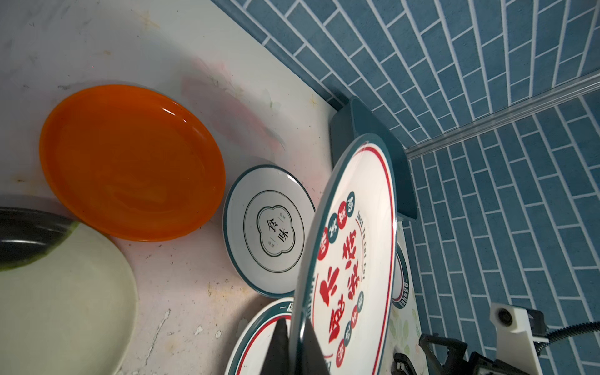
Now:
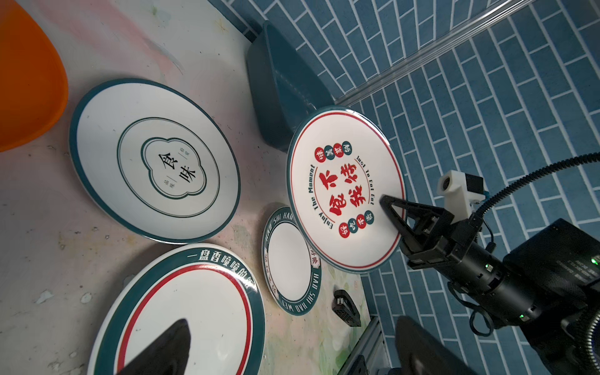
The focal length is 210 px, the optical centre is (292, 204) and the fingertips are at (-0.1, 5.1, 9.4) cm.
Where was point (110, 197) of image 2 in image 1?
[237, 256]
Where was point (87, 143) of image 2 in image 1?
[230, 218]
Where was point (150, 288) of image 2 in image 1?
[255, 331]
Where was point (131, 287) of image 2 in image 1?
[247, 332]
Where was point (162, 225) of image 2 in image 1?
[264, 279]
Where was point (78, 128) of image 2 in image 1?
[228, 208]
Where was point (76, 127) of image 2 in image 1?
[227, 208]
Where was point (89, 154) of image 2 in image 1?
[230, 225]
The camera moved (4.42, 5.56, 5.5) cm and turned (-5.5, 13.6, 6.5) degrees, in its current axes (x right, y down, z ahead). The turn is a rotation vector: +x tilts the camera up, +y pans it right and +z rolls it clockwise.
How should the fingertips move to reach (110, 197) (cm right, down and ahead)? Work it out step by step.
Match in image 1: (237, 256)
Lens distortion: small
Corrected for the turn = (237, 256) rotated by (5.5, -13.6, -6.5) degrees = (187, 248)
Disparity in x = 187 - 110 = 77 px
Pixels from centre = 187 - 292 = -105 px
Depth = (focal length · move right - pixels from centre · move ahead) / disparity = (210 · 4.42 - (-105) · 5.5) / 77 = (928.2 - (-577.5)) / 77 = 1505.7 / 77 = 19.6 cm
Right of the camera = (x - centre x) · depth / focal length = (110 - 292) · 19.6 / 210 = -17.0 cm
Down from the camera = (y - centre y) · depth / focal length = (197 - 204) · 19.6 / 210 = -0.7 cm
From the fingertips = (right, down, depth) - fingertips = (-17.0, -0.7, 19.6) - (-0.1, 5.1, 9.4) = (-16.9, -5.8, 10.2) cm
If I closed now, would that point be between the fingertips? no
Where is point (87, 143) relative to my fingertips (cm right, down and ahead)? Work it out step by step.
Match in image 1: (230, 218)
Lens distortion: small
Corrected for the turn = (230, 218) rotated by (5.5, -13.6, -6.5) degrees = (172, 209)
Disparity in x = 172 - 87 = 85 px
Pixels from centre = 172 - 292 = -120 px
Depth = (focal length · move right - pixels from centre · move ahead) / disparity = (210 · 4.42 - (-120) · 5.5) / 85 = (928.2 - (-660)) / 85 = 1588.2 / 85 = 18.7 cm
Right of the camera ≈ -18.2 cm
Down from the camera ≈ -5.2 cm
From the fingertips = (right, down, depth) - fingertips = (-18.2, -5.2, 18.7) - (-0.1, 5.1, 9.4) = (-18.1, -10.3, 9.3) cm
If I closed now, would that point be between the fingertips? no
